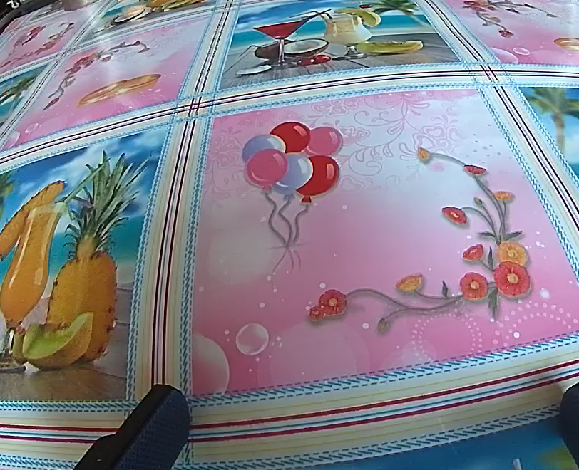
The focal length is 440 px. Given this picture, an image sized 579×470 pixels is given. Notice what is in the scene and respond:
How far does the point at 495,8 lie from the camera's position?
0.25 metres

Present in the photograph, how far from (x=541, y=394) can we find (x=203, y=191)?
0.445ft

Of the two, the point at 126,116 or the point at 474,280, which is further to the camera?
the point at 126,116

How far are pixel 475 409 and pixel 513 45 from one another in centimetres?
20.9

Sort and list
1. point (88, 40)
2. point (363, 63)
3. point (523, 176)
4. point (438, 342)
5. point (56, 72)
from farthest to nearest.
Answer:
point (88, 40) → point (56, 72) → point (363, 63) → point (523, 176) → point (438, 342)

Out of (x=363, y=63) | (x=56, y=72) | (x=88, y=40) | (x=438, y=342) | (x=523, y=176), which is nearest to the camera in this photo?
(x=438, y=342)

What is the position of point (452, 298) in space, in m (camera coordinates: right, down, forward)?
(0.048, 0.019, 0.123)

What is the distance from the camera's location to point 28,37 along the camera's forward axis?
0.39 meters

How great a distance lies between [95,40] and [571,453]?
1.289 feet

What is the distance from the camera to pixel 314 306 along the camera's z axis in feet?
0.42

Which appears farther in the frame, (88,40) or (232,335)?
(88,40)

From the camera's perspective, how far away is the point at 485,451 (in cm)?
9.4

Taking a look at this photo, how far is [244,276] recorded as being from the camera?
5.51 inches

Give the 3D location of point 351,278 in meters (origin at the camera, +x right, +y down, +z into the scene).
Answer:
(0.019, 0.013, 0.133)

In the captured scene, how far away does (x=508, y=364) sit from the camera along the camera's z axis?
10.7 centimetres

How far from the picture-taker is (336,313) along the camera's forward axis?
127 mm

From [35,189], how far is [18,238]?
0.103ft

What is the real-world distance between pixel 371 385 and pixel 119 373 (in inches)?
3.03

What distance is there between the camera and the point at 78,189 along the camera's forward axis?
0.19m

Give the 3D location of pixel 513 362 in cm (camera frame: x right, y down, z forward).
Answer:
(6.1, 3.6, 10.7)

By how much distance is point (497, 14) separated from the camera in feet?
0.80

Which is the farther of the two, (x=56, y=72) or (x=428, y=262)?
(x=56, y=72)

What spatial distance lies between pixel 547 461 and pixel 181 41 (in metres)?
0.29
